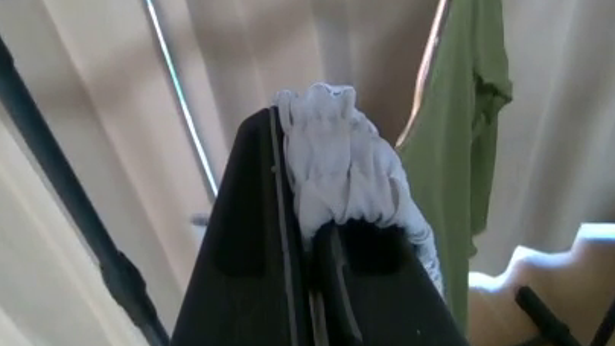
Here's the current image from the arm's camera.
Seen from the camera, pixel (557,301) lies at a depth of 1225 mm.
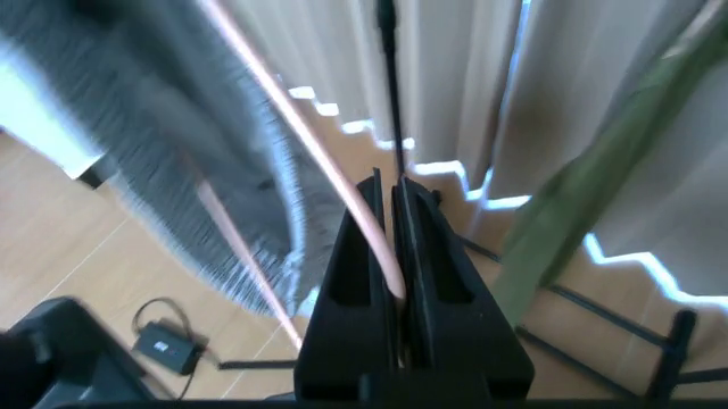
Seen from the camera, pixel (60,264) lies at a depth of 1418 mm.
